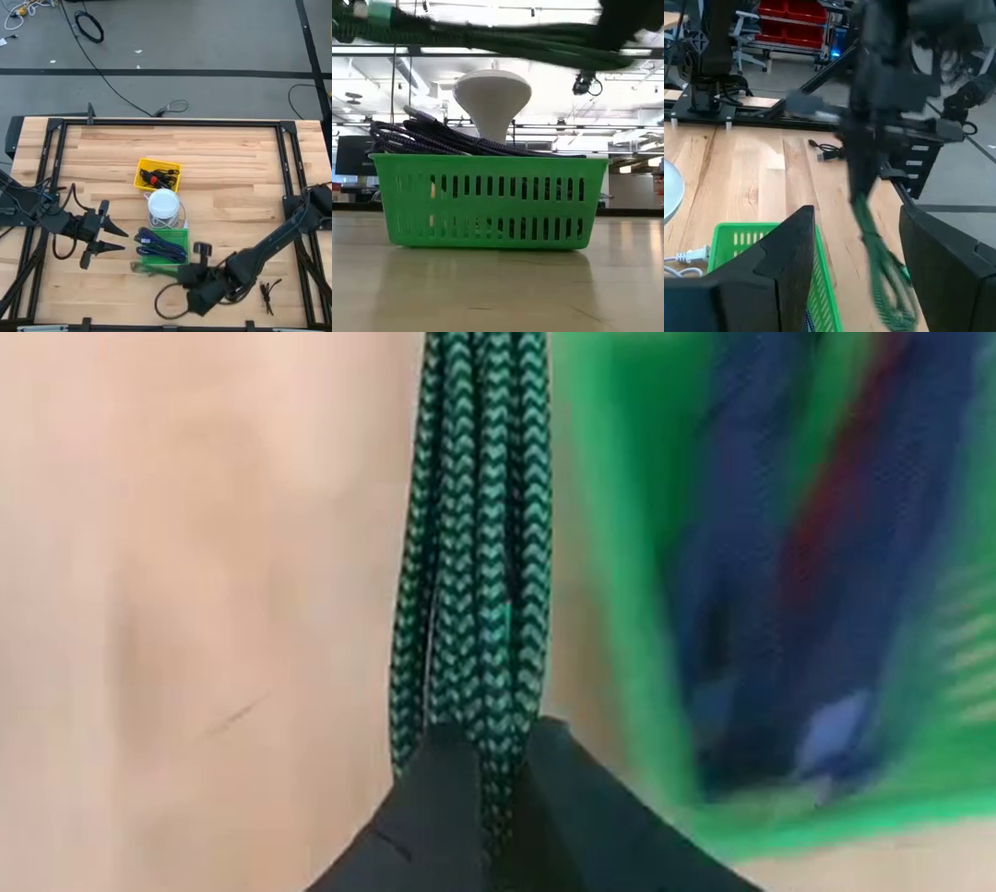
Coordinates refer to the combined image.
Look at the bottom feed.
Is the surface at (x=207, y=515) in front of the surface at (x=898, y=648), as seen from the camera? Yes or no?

No.

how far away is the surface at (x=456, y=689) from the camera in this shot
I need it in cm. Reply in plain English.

The depth is 10.1cm.

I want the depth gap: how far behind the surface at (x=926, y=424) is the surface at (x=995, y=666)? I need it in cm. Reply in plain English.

About 3.8cm further away.

